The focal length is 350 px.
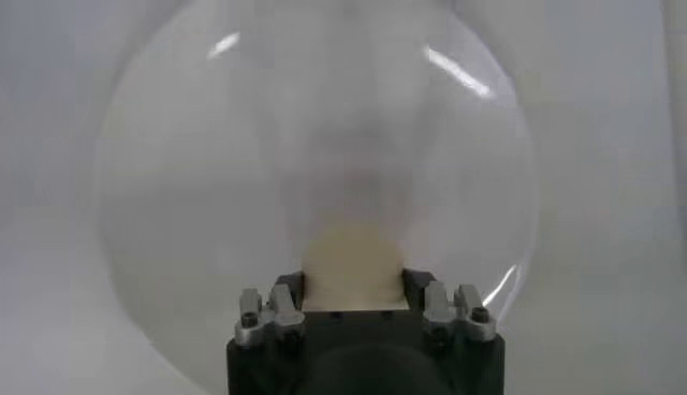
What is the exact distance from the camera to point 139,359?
258 mm

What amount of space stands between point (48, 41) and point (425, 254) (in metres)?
0.326

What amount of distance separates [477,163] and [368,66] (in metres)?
0.115

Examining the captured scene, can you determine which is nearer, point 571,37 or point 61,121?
point 61,121

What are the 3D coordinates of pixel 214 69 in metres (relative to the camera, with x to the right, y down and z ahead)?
(-0.096, -0.097, 0.255)

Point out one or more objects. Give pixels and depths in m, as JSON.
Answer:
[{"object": "plate", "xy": [194, 192], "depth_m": 0.260}]

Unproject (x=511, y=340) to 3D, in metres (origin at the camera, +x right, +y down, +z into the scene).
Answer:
(0.135, 0.111, 0.286)

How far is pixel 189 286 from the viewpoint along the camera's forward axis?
0.257 meters

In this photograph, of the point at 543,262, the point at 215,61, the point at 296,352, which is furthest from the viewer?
the point at 543,262

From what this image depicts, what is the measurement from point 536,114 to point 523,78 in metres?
0.032

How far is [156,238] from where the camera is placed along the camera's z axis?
9.95 inches

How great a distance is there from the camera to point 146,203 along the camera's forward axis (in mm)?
250

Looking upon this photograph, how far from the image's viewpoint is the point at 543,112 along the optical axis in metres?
0.296

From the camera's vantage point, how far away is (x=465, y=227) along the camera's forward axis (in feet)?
0.927

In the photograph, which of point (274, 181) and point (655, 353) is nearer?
point (274, 181)

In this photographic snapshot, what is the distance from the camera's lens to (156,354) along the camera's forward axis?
260 millimetres

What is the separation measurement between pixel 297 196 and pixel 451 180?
0.399 ft

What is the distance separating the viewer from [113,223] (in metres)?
0.241
